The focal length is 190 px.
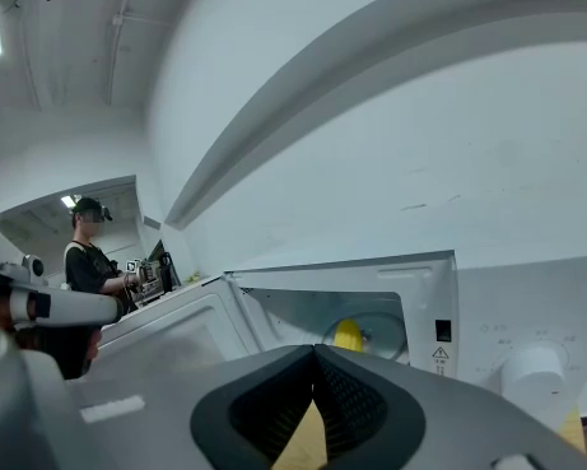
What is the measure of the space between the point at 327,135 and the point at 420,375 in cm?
70.7

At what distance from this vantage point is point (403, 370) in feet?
0.212

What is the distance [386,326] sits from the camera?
334 mm

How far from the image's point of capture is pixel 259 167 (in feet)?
3.063

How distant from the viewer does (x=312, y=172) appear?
0.716 meters

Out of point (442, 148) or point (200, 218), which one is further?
point (200, 218)

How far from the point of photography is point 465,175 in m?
0.369

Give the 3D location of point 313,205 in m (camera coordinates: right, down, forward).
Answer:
(0.078, -0.115, 0.745)

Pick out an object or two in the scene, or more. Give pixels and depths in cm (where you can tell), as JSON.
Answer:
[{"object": "person", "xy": [85, 257]}, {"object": "corn", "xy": [346, 334], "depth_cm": 30.0}, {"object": "round knob", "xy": [531, 375]}]

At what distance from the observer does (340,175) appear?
2.081 feet

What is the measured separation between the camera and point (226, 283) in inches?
13.02

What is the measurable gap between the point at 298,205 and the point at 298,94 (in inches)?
17.22

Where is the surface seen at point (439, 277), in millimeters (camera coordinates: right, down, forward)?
(101, 28, 109)

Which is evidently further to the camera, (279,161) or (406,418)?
(279,161)

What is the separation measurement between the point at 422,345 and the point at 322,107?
73.8 cm

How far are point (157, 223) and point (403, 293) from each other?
9.148ft

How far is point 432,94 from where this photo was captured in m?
0.376

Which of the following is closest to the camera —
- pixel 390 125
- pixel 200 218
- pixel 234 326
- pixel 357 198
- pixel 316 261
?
pixel 316 261
